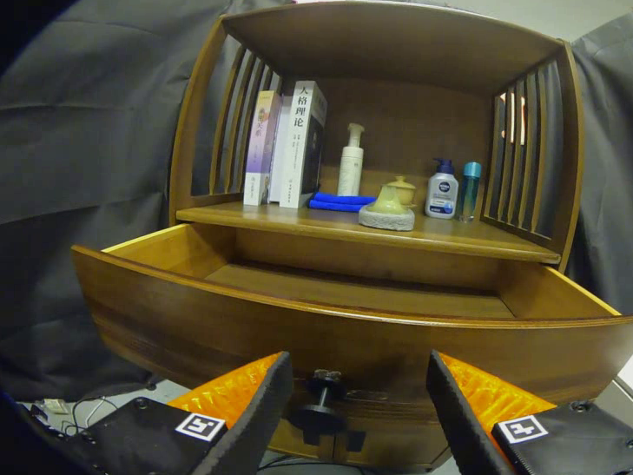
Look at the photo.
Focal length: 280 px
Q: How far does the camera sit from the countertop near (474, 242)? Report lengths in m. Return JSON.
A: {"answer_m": 0.311}
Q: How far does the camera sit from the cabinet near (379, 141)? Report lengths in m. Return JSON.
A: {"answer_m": 0.621}
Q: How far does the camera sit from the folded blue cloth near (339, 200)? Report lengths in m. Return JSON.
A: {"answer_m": 0.504}
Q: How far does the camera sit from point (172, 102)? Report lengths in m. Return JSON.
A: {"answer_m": 0.784}
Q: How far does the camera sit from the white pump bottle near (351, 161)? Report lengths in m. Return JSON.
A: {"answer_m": 0.542}
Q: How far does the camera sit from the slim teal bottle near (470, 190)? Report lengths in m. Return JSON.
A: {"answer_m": 0.511}
